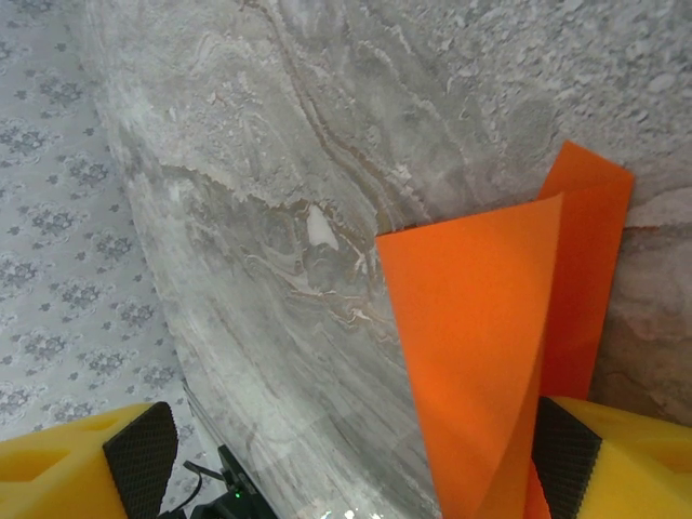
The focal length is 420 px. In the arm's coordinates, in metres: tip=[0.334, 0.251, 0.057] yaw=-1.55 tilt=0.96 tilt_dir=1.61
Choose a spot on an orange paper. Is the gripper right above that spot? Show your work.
Orange paper: pixel (498, 292)
Spot straight below the gripper: (456, 360)
Error right in the image: about 0.009 m
Error up in the image: about 0.026 m
Image right, in the arm's axes = (cos(yaw), sin(yaw)) = (cos(-1.55), sin(-1.55)) = (0.021, -1.000)
Image up, in the arm's axes = (-sin(yaw), cos(yaw)) = (1.000, 0.021)
Move = error right * image right + error up * image up = 0.009 * (0.021, -1.000) + 0.026 * (1.000, 0.021) = (0.026, -0.008) m
Target = tip + move = (0.334, 0.251) + (0.026, -0.008) = (0.360, 0.243) m
Distance to move = sqrt(0.026^2 + (-0.008)^2) = 0.027 m
Lined up (within 0.02 m)? 0.027 >= 0.02, so no
